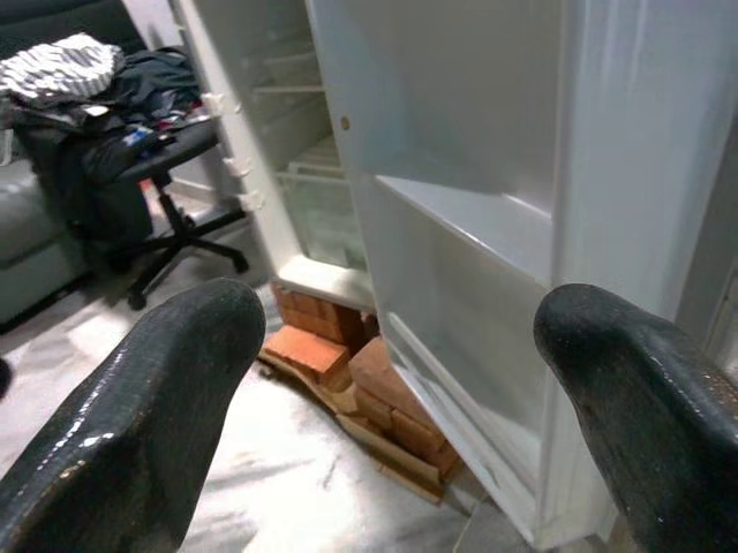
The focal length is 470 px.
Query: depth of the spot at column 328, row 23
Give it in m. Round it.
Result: 0.48 meters
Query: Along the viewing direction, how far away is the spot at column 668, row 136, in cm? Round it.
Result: 24 centimeters
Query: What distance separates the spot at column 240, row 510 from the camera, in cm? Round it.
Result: 88 centimeters
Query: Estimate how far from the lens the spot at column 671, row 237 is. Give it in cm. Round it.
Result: 28 centimeters
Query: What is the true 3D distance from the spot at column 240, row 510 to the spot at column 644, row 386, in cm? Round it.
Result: 96 centimeters
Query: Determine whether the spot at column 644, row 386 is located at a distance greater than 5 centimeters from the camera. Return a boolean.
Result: True
